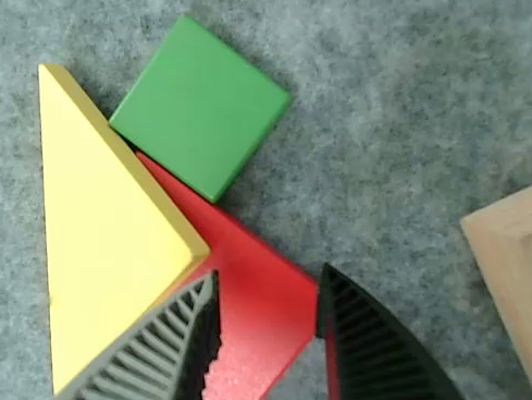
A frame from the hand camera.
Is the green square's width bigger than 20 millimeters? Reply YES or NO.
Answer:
YES.
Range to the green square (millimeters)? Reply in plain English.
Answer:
In this image, the depth of the green square is roughly 128 millimeters.
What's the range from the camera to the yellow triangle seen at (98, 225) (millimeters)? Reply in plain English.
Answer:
The distance from the camera to the yellow triangle seen at (98, 225) is 129 millimeters.
